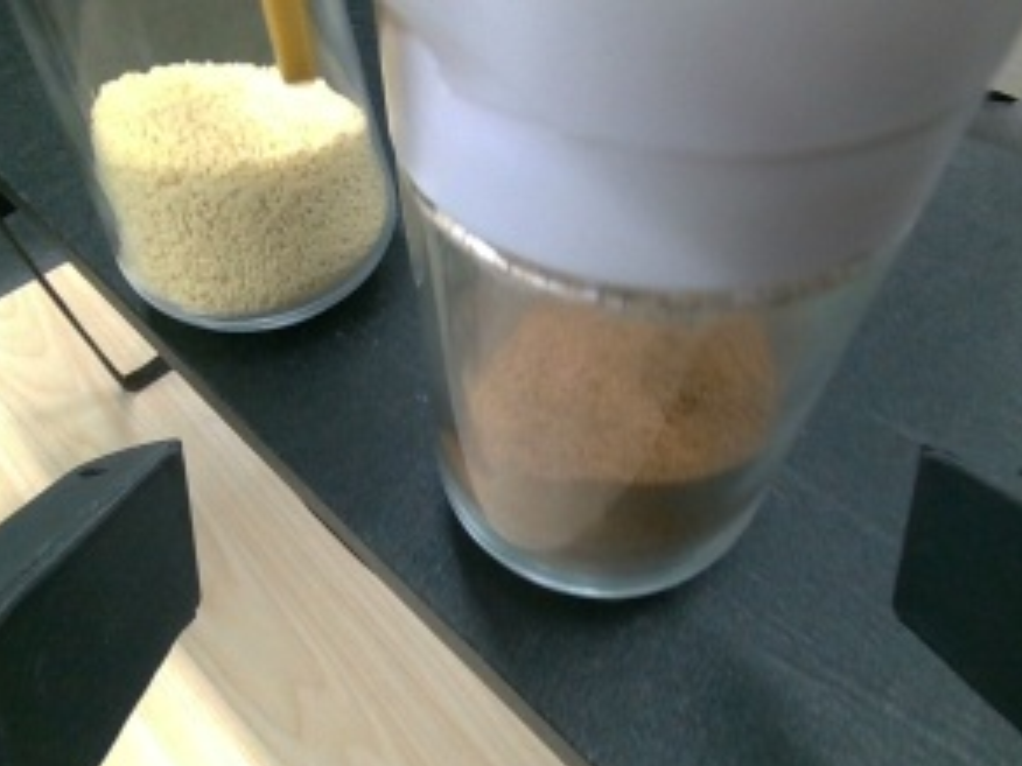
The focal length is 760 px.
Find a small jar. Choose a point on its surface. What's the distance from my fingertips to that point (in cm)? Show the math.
Where the fingertips would meet: pixel (535, 463), depth ~ 11.2 cm
Small jar: pixel (225, 141), depth ~ 14.7 cm
Ahead = object depth - fingertip depth = 14.7 - 11.2 = 3.5 cm
Right of the fingertips ~ -5.7 cm
Down from the fingertips ~ -6.0 cm
Straight-line distance = sqrt(ahead**2 + right**2 + down**2) = sqrt(3.5**2 + (-5.7)**2 + (-6.0)**2) = 9.0 cm
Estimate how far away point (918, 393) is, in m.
0.17
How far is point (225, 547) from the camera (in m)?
0.38
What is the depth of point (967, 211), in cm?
20.6
